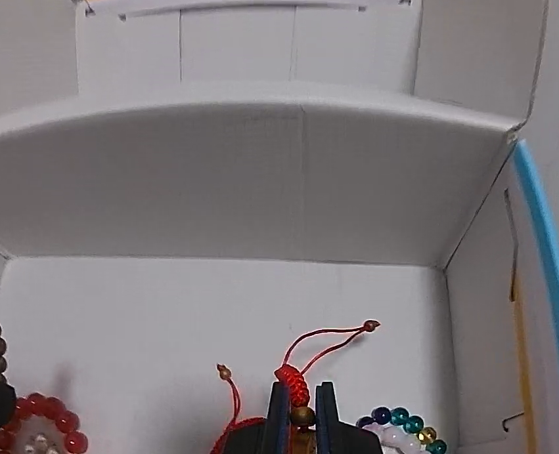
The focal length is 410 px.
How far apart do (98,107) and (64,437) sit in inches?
7.14

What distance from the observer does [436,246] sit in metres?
0.228

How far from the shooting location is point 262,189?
20.3cm

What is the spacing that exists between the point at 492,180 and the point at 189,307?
185 mm

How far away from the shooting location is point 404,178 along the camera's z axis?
0.186m

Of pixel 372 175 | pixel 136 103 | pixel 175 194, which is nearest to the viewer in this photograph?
pixel 136 103

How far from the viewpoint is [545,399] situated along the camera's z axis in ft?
0.356

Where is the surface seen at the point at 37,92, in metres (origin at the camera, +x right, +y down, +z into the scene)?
(-0.221, -0.133, 0.310)

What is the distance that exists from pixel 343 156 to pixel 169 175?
85mm

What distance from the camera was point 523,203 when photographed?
143 mm

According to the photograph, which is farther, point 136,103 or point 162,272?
point 162,272

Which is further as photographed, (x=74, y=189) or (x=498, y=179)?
(x=74, y=189)

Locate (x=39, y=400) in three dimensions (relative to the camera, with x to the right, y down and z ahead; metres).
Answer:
(-0.150, 0.098, 0.199)

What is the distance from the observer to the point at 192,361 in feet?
0.725

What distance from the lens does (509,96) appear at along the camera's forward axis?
0.164 metres

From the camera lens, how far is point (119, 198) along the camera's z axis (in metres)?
0.213

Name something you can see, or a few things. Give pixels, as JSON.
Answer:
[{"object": "red cord bracelet", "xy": [293, 378]}]

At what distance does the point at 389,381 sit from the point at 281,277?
0.091m
